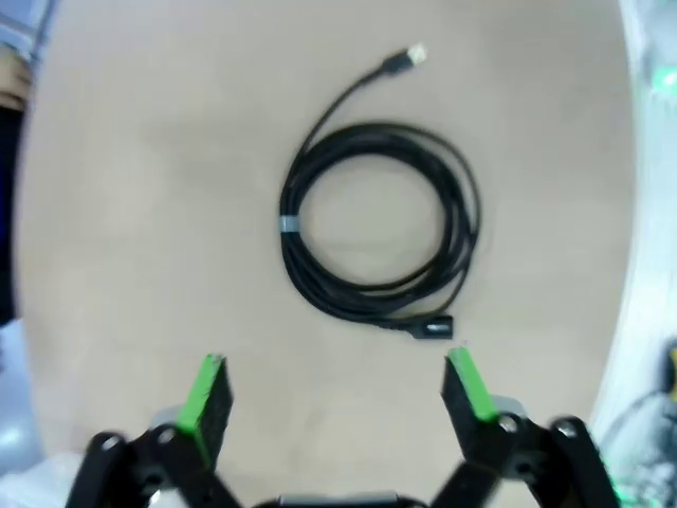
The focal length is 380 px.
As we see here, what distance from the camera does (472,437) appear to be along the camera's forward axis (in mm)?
98

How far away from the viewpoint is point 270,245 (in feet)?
0.936

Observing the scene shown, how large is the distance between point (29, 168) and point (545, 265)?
0.489m

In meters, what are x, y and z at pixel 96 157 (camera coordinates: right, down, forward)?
(-0.215, -0.092, 0.288)

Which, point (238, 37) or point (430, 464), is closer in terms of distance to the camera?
point (238, 37)

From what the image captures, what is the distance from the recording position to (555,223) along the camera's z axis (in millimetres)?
269

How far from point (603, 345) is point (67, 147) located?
524 mm

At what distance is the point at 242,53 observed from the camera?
272 mm

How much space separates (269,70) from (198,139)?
0.078m

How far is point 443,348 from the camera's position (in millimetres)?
286

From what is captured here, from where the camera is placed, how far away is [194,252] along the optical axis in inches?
11.42

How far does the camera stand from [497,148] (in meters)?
0.267

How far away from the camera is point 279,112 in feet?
0.902

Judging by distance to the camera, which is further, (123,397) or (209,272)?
(123,397)

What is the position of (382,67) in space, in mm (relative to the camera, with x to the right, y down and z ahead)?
(34, -145, 263)

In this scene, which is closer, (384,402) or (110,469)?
(110,469)

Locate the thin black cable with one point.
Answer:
(380, 219)

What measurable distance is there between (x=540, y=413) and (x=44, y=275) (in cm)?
48.5
